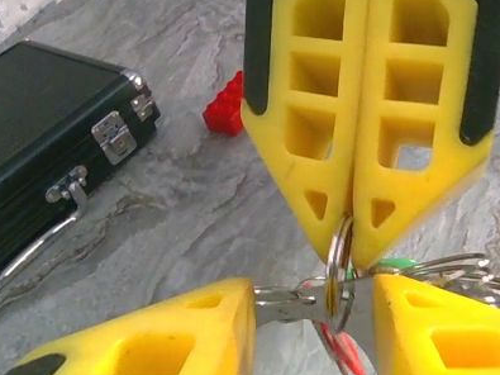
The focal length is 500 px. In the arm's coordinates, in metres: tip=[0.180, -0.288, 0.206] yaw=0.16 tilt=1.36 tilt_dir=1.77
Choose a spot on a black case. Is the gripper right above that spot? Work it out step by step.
Black case: at (0, 157)
Spot straight below the gripper: (322, 337)
Gap right in the image ~ -0.254 m
Gap up in the image ~ 0.211 m
Image right, in the arm's axes = (cos(yaw), sin(yaw)) = (cos(0.16), sin(0.16)) = (0.987, 0.159)
Image up, in the arm's axes = (-sin(yaw), cos(yaw)) = (-0.159, 0.987)
Move = gap right * image right + gap up * image up = -0.254 * (0.987, 0.159) + 0.211 * (-0.159, 0.987) = (-0.284, 0.168) m
Goal = tip + move = (0.180, -0.288) + (-0.284, 0.168) = (-0.104, -0.120) m
Length of the move = sqrt((-0.284)**2 + 0.168**2) = 0.330 m
Lined up (within 0.02 m)? 0.330 >= 0.02, so no
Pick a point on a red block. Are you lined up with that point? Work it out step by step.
Red block: at (223, 113)
Spot straight below the gripper: (322, 337)
Gap right in the image ~ -0.109 m
Gap up in the image ~ 0.287 m
Image right, in the arm's axes = (cos(yaw), sin(yaw)) = (cos(0.16), sin(0.16)) = (0.987, 0.159)
Image up, in the arm's axes = (-sin(yaw), cos(yaw)) = (-0.159, 0.987)
Move = gap right * image right + gap up * image up = -0.109 * (0.987, 0.159) + 0.287 * (-0.159, 0.987) = (-0.153, 0.266) m
Goal = tip + move = (0.180, -0.288) + (-0.153, 0.266) = (0.027, -0.022) m
Length of the move = sqrt((-0.153)**2 + 0.266**2) = 0.307 m
Lined up (within 0.02 m)? 0.307 >= 0.02, so no
